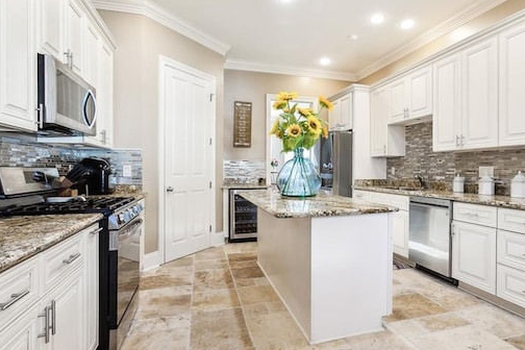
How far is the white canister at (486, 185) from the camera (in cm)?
302.3
